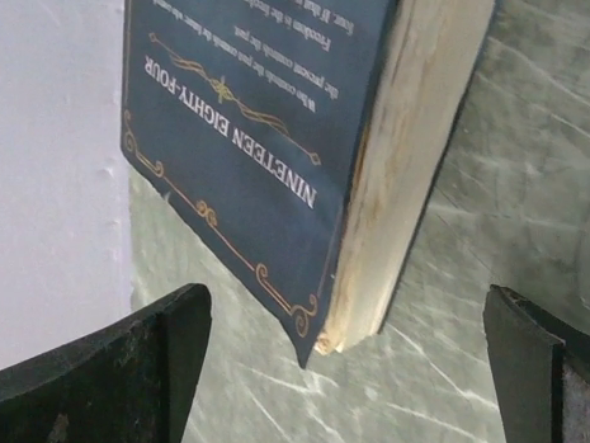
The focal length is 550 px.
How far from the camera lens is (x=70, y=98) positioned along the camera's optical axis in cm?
26.0

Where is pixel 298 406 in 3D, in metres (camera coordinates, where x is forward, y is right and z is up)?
(0.232, 0.002, -0.078)

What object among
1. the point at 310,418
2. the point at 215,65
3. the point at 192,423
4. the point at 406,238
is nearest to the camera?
the point at 406,238

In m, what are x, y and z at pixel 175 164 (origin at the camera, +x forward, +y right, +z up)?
(0.219, -0.045, 0.022)

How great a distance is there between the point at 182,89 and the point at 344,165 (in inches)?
3.36

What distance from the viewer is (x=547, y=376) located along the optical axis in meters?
0.091

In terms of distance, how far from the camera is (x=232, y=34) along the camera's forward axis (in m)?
0.174

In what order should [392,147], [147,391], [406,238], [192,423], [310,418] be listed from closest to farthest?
[147,391], [392,147], [406,238], [310,418], [192,423]

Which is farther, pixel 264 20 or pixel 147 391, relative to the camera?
pixel 264 20

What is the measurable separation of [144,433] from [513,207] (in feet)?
0.329

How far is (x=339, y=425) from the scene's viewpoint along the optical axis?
0.705 feet

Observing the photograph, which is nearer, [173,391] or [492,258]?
[173,391]

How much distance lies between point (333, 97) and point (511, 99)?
4.5 cm

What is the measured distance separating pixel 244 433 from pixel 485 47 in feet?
0.705

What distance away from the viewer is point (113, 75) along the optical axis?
26.9cm

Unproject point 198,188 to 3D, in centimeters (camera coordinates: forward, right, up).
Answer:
(20.9, -3.4, 1.2)

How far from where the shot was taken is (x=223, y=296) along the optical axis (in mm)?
254

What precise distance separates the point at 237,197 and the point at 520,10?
105 millimetres

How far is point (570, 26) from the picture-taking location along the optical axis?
11.7cm

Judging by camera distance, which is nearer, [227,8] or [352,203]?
[352,203]

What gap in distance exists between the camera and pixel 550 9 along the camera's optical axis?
0.391 feet

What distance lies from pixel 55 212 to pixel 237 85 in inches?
5.73

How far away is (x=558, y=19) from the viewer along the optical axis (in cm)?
11.8
